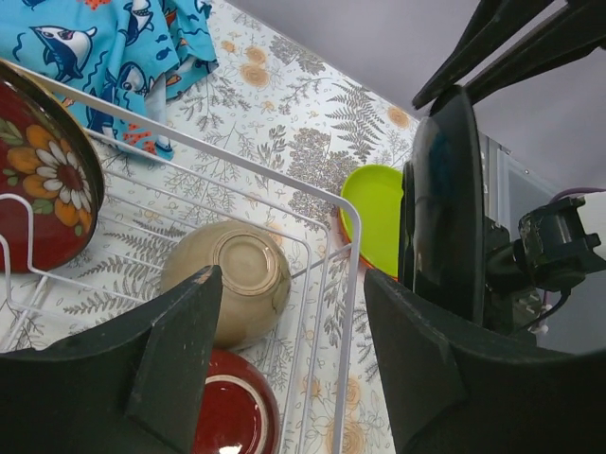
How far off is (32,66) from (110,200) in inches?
5.21

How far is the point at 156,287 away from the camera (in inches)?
12.93

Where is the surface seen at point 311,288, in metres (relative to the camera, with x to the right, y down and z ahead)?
(0.017, 0.061, 0.392)

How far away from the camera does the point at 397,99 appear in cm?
64.4

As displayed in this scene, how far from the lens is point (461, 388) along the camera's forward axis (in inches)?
2.49

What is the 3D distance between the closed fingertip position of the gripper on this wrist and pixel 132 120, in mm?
189

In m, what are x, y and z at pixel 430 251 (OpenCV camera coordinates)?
(0.040, 0.006, 0.111)

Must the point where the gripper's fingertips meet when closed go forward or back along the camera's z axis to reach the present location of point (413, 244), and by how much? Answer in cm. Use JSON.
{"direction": "back", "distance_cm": 2.9}

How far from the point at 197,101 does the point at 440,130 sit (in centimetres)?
37.5

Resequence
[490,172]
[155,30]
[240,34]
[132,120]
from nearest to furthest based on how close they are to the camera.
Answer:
[132,120], [155,30], [240,34], [490,172]

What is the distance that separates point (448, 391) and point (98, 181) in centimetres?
24.8

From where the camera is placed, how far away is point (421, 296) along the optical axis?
0.11 meters

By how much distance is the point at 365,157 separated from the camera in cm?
51.6

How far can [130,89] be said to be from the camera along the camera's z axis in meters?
0.39

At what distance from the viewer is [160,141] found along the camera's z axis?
0.38 meters

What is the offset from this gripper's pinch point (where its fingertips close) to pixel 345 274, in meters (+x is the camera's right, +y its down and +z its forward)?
(0.057, 0.032, 0.267)

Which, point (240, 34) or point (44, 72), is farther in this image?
point (240, 34)

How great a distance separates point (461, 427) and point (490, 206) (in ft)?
1.96

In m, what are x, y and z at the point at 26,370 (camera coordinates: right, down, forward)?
(-0.032, 0.017, 0.044)

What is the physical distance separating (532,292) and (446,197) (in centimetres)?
49.6

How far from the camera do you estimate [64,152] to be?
0.753 feet

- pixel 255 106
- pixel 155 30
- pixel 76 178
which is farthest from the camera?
pixel 255 106

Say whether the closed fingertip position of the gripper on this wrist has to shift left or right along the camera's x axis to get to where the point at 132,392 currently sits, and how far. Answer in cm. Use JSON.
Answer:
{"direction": "left", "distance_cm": 3.0}

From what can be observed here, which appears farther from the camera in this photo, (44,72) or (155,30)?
(155,30)

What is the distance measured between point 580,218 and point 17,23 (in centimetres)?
56.9

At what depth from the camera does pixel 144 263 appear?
0.33 m

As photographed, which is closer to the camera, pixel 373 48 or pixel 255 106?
pixel 255 106
